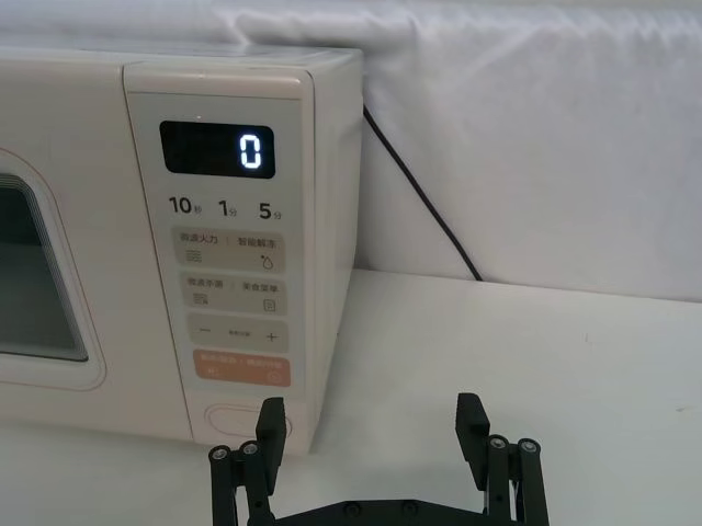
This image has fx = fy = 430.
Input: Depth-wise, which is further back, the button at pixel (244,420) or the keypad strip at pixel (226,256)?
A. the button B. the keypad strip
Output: A
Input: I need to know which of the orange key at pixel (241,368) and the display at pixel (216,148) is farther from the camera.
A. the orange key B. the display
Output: A
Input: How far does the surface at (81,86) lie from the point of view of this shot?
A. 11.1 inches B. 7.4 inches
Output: B
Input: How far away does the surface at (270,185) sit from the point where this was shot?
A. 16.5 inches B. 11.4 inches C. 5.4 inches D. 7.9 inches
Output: D
